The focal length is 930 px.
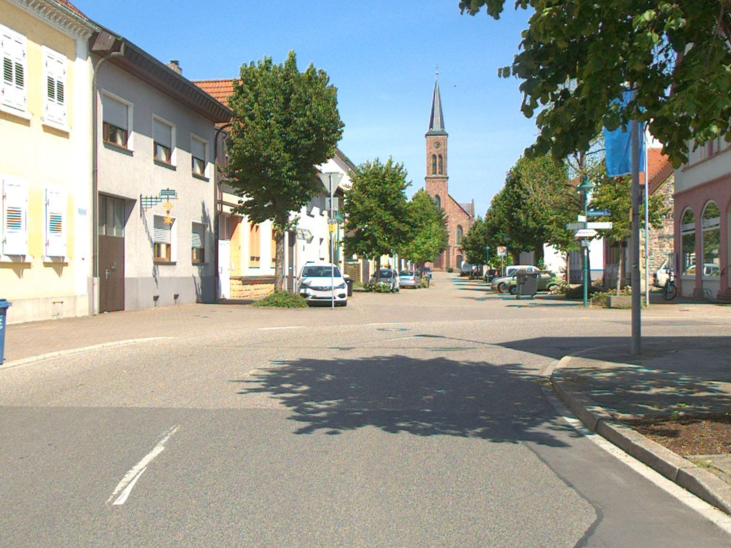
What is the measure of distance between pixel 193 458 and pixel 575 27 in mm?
4415

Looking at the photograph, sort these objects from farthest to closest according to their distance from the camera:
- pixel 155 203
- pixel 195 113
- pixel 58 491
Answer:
pixel 195 113 > pixel 155 203 > pixel 58 491

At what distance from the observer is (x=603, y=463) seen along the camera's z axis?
7273mm

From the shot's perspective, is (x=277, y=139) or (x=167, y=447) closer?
(x=167, y=447)

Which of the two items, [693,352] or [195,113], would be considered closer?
[693,352]

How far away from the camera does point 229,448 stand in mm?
7777

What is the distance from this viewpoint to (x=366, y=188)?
202 ft

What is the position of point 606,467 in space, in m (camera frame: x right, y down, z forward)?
(1.82, 1.40, 7.14)

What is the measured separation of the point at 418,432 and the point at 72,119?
684 inches

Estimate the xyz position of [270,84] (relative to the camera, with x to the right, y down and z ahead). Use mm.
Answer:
(-3089, -5898, 30091)

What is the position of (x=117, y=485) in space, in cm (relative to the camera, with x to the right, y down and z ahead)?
(-174, 142, 644)

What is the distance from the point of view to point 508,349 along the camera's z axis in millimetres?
16485

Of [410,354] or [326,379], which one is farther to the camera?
[410,354]

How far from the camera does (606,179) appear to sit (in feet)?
114

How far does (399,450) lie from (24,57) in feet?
53.3

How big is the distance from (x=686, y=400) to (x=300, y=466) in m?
4.53

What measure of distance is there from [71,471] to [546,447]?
3861 mm

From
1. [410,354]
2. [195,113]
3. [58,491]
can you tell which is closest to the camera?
[58,491]

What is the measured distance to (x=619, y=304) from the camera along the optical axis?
30.6 m

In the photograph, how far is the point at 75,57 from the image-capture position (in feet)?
76.5

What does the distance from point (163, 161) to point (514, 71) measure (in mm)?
23528

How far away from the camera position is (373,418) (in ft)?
30.6

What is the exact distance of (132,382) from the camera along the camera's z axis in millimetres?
11950
